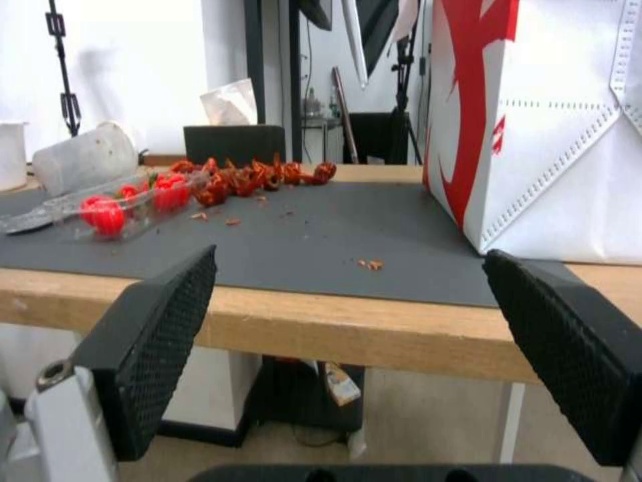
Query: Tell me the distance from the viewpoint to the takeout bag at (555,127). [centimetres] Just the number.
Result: 24.8
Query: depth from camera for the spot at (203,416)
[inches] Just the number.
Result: 45.2
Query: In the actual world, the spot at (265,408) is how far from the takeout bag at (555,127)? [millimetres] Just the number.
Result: 1146
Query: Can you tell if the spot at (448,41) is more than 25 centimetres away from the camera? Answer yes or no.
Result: Yes.
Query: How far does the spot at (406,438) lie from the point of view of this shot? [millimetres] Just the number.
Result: 1163
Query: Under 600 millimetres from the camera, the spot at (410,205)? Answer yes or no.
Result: Yes.
